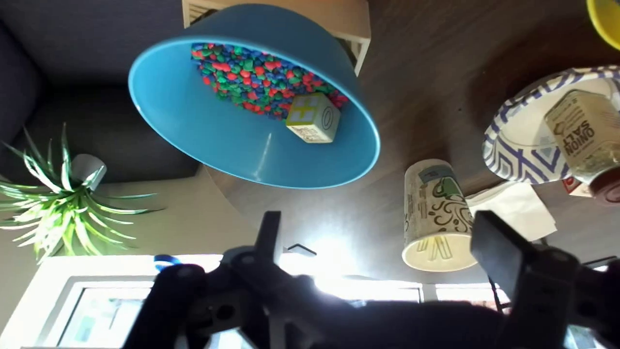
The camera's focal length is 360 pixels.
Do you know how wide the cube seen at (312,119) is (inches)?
Approx. 1.6 in.
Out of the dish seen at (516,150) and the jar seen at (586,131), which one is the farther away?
The dish.
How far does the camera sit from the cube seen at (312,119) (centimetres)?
Approx. 27.2 cm.
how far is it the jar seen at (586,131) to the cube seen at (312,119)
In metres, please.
Approx. 0.251 m.
